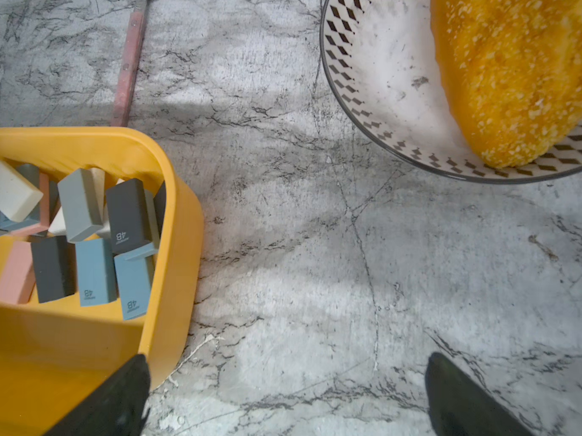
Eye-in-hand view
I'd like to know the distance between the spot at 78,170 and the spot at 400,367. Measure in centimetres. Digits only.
25.4
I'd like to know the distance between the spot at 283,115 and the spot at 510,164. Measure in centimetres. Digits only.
15.6
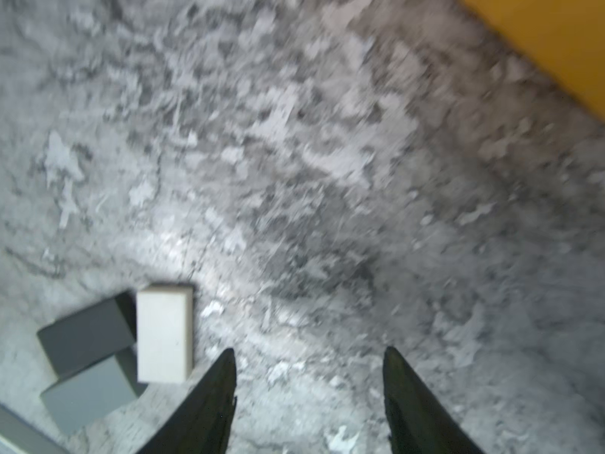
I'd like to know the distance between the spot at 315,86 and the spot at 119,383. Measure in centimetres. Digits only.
17.6
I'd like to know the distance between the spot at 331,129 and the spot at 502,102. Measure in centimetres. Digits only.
9.0
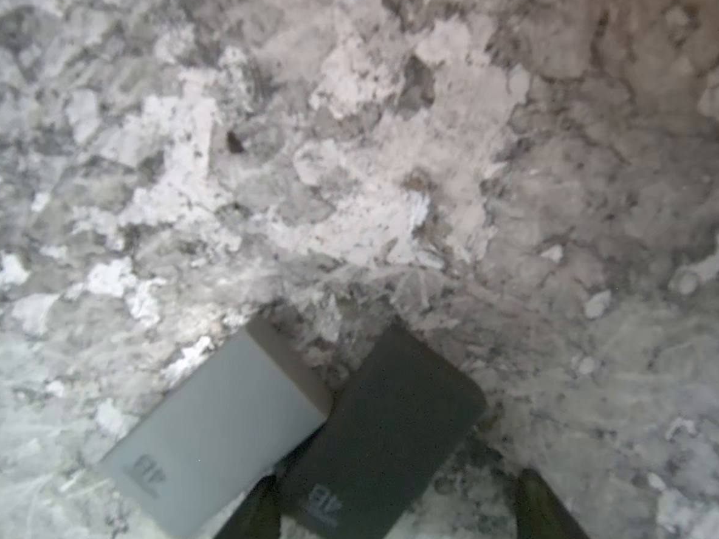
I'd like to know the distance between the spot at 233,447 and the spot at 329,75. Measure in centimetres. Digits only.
7.5
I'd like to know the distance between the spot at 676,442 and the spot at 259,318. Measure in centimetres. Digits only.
9.9
